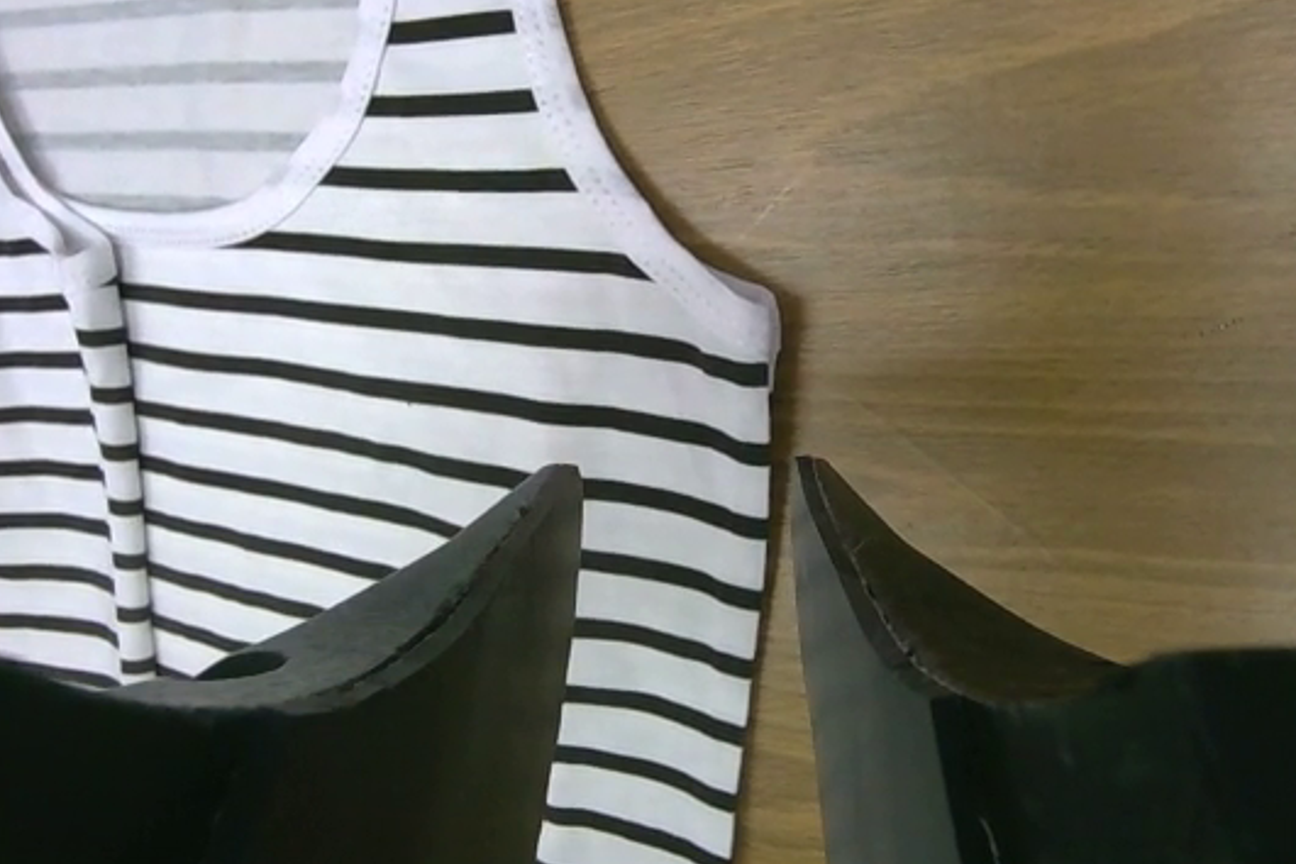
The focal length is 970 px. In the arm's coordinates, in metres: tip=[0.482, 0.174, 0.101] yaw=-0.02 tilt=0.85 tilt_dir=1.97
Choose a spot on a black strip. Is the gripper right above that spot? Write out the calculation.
Black strip: pixel (574, 818)
Spot straight below the gripper: (827, 409)
Gap right in the picture: about -0.073 m
Gap up in the picture: about -0.116 m
Picture right, in the arm's axes = (cos(yaw), sin(yaw)) = (cos(-0.02), sin(-0.02)) = (1.000, -0.020)
Picture up, in the arm's axes = (-sin(yaw), cos(yaw)) = (0.020, 1.000)
Move = gap right * picture right + gap up * picture up = -0.073 * (1.000, -0.020) + (-0.116) * (0.020, 1.000) = (-0.075, -0.115) m
Goal = tip + move = (0.482, 0.174) + (-0.075, -0.115) = (0.407, 0.059) m
Distance to move = sqrt((-0.075)^2 + (-0.115)^2) = 0.137 m
Lined up (within 0.02 m)? 0.137 >= 0.02, so no
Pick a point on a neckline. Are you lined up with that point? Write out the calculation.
Neckline: pixel (220, 225)
Spot straight below the gripper: (827, 409)
Gap right in the picture: about -0.180 m
Gap up in the picture: about 0.043 m
Picture right, in the arm's axes = (cos(yaw), sin(yaw)) = (cos(-0.02), sin(-0.02)) = (1.000, -0.020)
Picture up, in the arm's axes = (-sin(yaw), cos(yaw)) = (0.020, 1.000)
Move = gap right * picture right + gap up * picture up = -0.180 * (1.000, -0.020) + 0.043 * (0.020, 1.000) = (-0.179, 0.047) m
Goal = tip + move = (0.482, 0.174) + (-0.179, 0.047) = (0.303, 0.221) m
Distance to move = sqrt((-0.179)^2 + 0.047^2) = 0.185 m
Lined up (within 0.02 m)? 0.185 >= 0.02, so no
